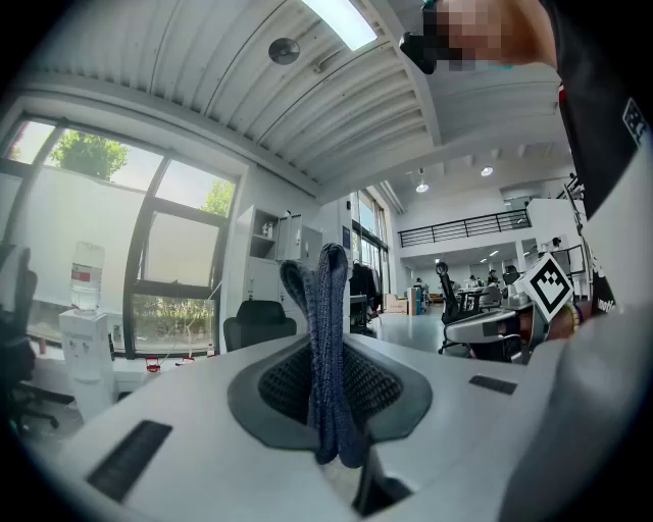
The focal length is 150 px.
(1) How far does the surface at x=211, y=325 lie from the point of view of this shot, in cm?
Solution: about 148.6 cm
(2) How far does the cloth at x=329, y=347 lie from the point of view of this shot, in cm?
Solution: about 8.1 cm
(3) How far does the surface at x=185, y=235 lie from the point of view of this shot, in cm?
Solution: about 136.4 cm
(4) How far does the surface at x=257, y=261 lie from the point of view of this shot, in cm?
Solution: about 122.4 cm
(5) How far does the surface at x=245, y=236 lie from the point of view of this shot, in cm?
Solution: about 123.4 cm
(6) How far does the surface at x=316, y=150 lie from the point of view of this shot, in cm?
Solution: about 188.0 cm
